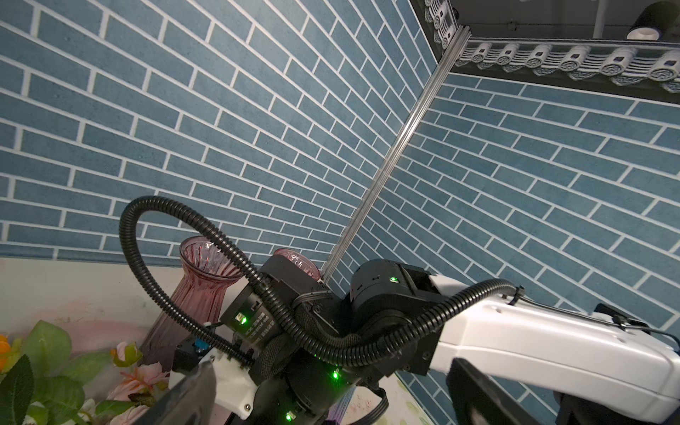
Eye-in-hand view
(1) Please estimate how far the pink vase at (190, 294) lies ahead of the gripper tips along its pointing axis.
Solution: Still 8.3 inches.
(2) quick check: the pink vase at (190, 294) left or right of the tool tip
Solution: Confirmed: left.
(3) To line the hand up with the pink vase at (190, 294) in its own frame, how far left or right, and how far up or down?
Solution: It's 7.8 inches to the left and 5.5 inches down in the gripper's frame.
